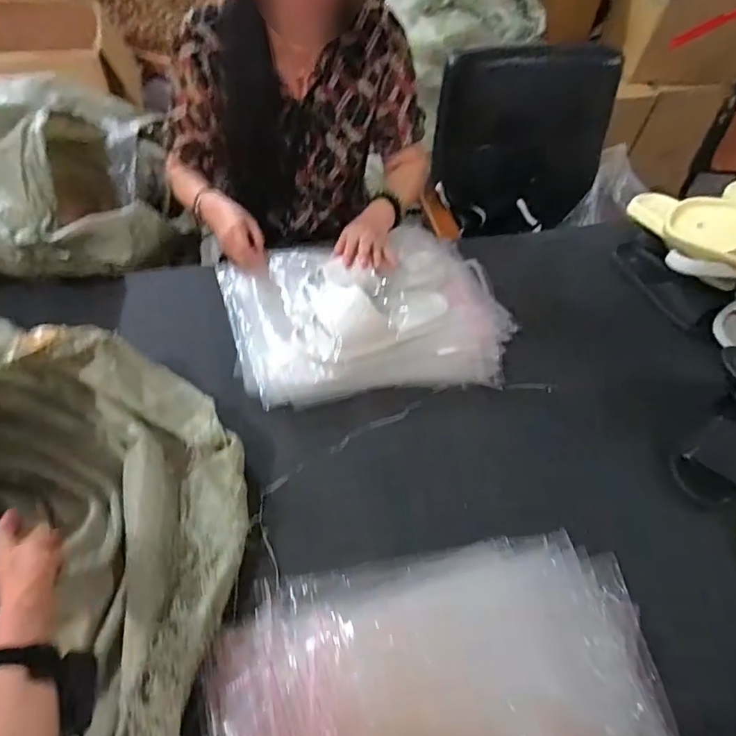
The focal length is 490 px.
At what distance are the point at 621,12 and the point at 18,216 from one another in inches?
99.82

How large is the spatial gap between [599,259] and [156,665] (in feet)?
3.504

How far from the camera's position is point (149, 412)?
28.15 inches

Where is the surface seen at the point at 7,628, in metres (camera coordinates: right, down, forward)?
(-0.304, 0.220, 0.383)

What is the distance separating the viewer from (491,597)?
593 millimetres

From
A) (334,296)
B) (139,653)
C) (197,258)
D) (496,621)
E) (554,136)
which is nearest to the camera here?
(139,653)

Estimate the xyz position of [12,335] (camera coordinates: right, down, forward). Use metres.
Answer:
(-0.464, -0.039, 0.648)

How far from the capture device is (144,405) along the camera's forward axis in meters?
0.711

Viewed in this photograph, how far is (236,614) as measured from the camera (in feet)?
1.857

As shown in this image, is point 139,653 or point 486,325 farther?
point 486,325

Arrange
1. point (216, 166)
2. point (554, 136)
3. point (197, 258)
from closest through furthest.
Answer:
point (216, 166)
point (197, 258)
point (554, 136)

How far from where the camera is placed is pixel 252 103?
0.990m

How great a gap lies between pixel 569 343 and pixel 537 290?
5.42 inches

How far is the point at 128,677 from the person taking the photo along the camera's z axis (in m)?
0.497

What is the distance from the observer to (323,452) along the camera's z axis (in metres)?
0.726

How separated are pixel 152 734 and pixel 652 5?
277.1 centimetres

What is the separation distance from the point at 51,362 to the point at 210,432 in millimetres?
244

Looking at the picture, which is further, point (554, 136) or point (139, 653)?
point (554, 136)

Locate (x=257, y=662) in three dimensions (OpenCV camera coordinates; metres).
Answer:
(-0.126, 0.334, 0.516)

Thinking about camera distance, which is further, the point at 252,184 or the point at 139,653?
the point at 252,184

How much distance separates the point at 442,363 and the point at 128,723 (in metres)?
0.646

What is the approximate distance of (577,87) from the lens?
142.7 cm

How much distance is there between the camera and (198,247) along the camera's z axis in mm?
1253
